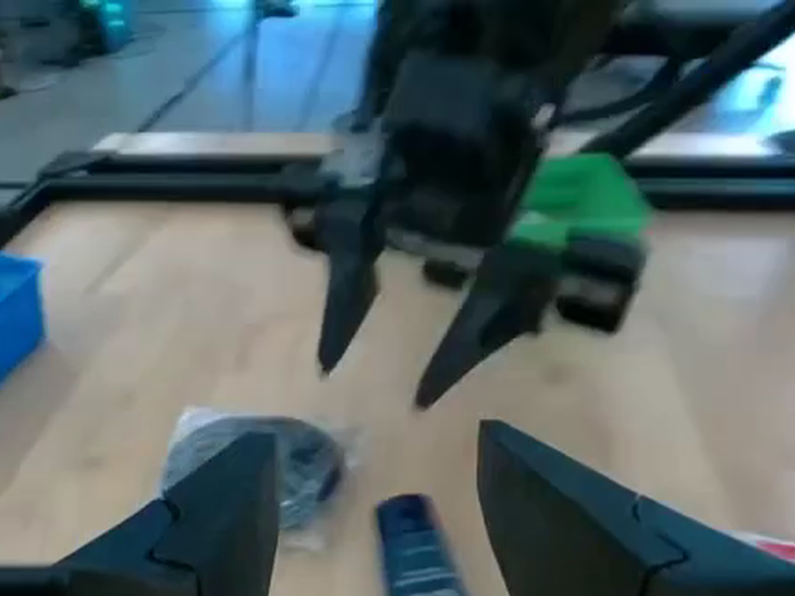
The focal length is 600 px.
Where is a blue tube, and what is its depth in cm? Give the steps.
Pixel: (422, 571)
Edge pixels: (385, 586), (460, 576)
Span in pixels = √((460 - 385)² + (586 - 576)²) = 76 px
Actual span ≈ 3.2 cm
Depth = focal length × actual span / span in pixels = 600 × 3.2 / 76 = 25.3 cm
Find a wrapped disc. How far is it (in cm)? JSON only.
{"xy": [306, 468], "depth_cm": 31.5}
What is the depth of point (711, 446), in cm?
31.7
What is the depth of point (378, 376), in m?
0.378
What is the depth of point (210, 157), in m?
0.627
